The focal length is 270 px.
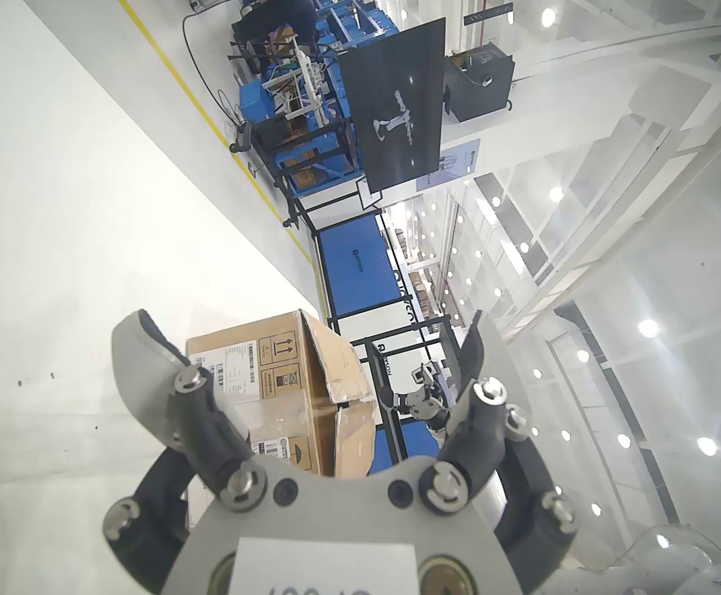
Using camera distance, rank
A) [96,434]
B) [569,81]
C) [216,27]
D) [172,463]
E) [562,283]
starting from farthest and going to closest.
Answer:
[562,283], [569,81], [216,27], [96,434], [172,463]

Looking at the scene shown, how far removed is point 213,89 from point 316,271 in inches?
87.95

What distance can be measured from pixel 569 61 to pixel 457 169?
193.8 cm

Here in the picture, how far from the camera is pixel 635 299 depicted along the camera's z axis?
3.496 meters

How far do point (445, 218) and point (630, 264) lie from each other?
9.756 ft

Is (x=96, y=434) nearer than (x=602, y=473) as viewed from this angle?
Yes

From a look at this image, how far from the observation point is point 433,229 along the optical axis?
5628 mm

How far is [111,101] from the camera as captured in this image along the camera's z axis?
0.317 meters

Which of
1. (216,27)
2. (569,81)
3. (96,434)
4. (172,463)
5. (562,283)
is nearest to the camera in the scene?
(172,463)

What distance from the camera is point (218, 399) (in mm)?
78

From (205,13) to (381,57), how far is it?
74.73 inches

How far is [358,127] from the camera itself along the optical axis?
94.45 inches

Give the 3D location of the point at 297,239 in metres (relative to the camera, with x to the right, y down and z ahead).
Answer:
(-0.586, -0.774, 3.335)

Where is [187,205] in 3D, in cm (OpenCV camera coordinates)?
(-25.3, -15.7, 42.7)

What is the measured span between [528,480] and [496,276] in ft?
19.749

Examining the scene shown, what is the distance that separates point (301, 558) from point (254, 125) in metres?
2.919

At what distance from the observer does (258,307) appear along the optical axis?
0.567 m

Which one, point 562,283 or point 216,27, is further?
point 562,283

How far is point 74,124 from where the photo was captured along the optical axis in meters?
0.261

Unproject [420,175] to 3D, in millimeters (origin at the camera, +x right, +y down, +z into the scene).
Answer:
(864, -1444, 3036)

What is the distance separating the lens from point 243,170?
91.86 inches

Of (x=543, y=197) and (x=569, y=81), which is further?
(x=543, y=197)

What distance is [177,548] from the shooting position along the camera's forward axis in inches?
2.53
